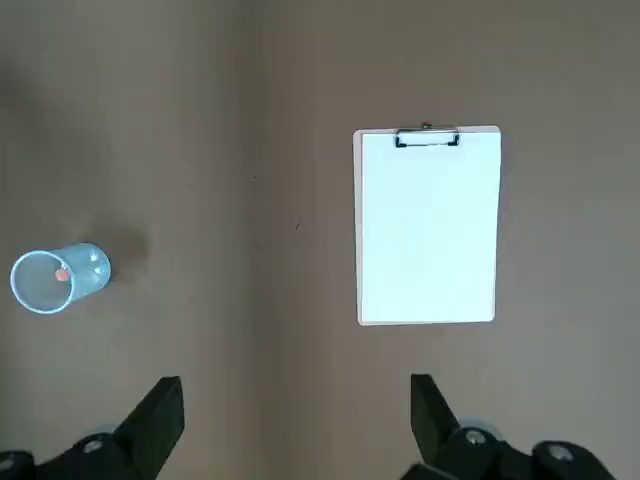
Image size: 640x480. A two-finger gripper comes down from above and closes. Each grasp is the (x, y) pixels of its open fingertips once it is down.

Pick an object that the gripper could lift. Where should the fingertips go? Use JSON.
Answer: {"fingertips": [[70, 244], [89, 299]]}

